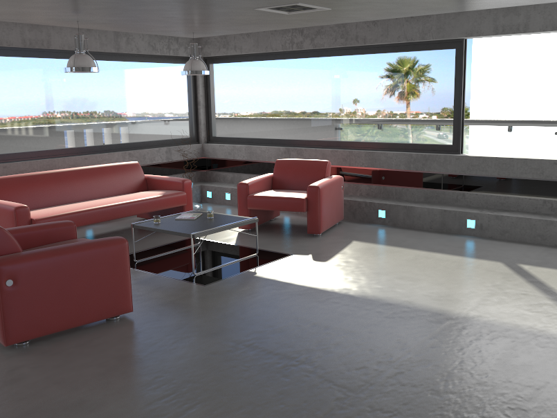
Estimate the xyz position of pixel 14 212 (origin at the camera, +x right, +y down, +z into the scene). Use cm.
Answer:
(-281, 4, 659)

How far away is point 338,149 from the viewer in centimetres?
920

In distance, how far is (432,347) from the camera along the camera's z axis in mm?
4331

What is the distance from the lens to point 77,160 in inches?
353

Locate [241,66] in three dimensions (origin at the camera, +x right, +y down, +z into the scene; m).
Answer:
(-0.61, -2.39, 10.34)

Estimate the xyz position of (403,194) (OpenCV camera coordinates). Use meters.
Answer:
(1.77, -0.21, 8.62)

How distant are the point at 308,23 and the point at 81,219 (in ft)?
11.8

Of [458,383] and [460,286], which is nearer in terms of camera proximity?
[458,383]

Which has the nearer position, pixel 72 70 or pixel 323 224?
pixel 72 70

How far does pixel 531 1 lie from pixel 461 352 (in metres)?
3.72

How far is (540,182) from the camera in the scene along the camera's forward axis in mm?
7448

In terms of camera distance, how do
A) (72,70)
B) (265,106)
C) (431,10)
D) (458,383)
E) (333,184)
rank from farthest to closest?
(265,106)
(333,184)
(72,70)
(431,10)
(458,383)

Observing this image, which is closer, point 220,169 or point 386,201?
point 386,201

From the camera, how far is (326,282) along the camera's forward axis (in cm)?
589

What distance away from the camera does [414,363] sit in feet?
13.4

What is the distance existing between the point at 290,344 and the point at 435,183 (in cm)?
456

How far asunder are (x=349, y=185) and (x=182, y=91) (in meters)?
3.52

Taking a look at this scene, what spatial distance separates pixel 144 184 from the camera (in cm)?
886

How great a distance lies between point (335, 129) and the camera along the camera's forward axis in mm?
9373

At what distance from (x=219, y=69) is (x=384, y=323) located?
696 centimetres

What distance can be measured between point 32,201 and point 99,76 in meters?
2.63

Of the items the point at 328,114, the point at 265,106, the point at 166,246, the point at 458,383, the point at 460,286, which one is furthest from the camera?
the point at 265,106

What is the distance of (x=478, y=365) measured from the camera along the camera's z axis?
402 centimetres
